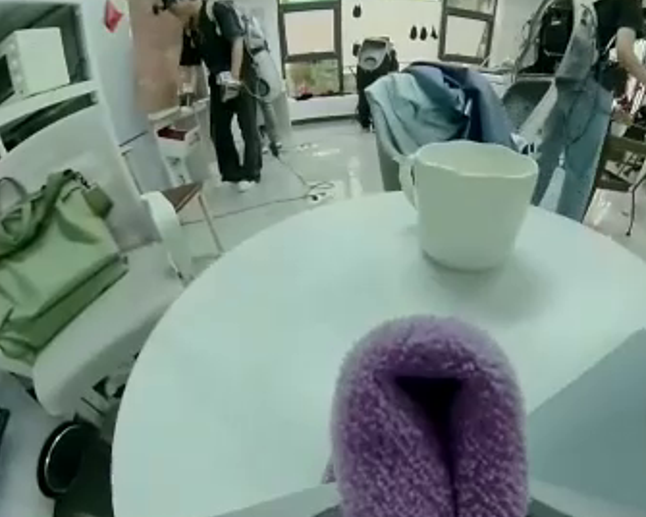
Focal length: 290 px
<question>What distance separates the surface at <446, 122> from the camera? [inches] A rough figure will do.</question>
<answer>30 inches</answer>
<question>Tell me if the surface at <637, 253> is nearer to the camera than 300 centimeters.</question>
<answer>yes</answer>
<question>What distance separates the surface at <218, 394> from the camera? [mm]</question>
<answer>180 millimeters</answer>
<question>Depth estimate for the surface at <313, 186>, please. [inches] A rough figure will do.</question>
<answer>95 inches</answer>
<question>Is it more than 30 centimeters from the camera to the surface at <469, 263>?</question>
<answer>no</answer>
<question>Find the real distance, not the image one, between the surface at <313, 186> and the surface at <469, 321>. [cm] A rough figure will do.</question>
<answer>232 centimeters</answer>
